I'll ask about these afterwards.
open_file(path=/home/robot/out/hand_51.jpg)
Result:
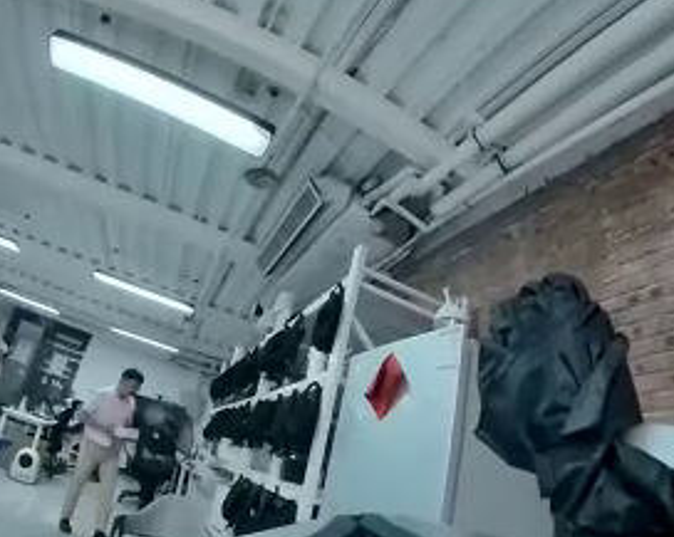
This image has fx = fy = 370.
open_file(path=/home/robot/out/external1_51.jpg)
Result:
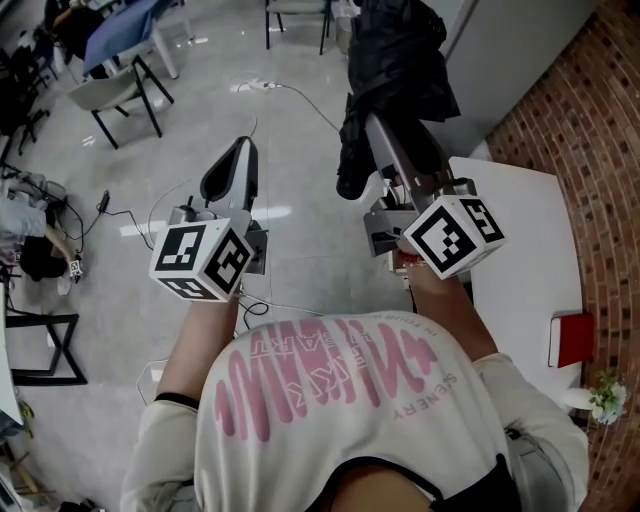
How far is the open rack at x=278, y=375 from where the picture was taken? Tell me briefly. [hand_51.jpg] 191cm, roughly.
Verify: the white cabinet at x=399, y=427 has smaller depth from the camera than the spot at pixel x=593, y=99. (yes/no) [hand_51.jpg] yes
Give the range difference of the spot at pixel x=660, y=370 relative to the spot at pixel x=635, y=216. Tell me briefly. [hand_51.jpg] Roughly -30cm.
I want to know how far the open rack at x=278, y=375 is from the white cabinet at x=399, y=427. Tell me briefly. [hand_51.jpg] Straight line: 113cm.
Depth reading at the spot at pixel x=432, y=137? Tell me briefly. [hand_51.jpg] The depth is 197cm.
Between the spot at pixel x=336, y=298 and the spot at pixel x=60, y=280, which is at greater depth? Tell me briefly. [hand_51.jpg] The spot at pixel x=60, y=280 is further.
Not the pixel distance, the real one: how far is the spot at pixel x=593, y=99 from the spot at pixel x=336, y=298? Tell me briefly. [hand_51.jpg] About 127cm, straight-line.
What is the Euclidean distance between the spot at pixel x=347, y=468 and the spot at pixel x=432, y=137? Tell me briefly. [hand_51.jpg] Somewhere around 170cm.
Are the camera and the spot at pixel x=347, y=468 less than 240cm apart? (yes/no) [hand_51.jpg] yes
